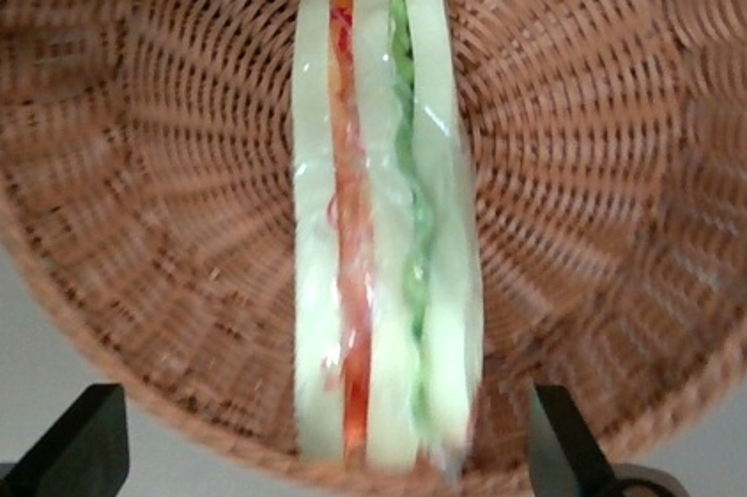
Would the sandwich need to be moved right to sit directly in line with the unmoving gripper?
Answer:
no
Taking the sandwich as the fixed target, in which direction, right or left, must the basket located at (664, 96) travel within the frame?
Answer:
left
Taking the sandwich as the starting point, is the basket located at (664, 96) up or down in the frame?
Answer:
up
